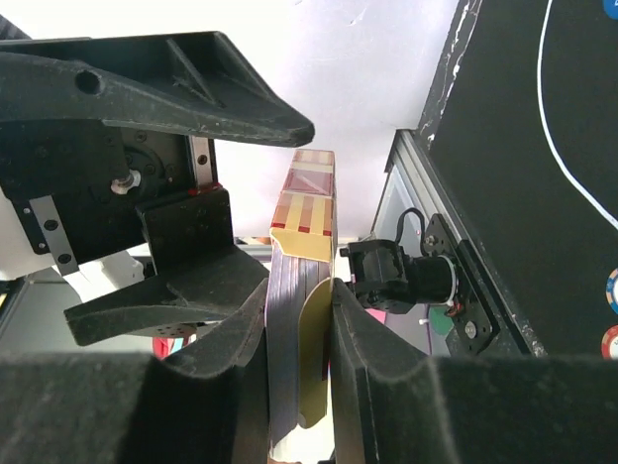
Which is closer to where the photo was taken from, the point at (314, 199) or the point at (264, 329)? The point at (264, 329)
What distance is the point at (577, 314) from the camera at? ~12.5 inches
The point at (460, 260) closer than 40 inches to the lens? Yes
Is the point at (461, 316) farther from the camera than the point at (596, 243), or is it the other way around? The point at (461, 316)
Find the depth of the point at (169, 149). ~8.1 inches
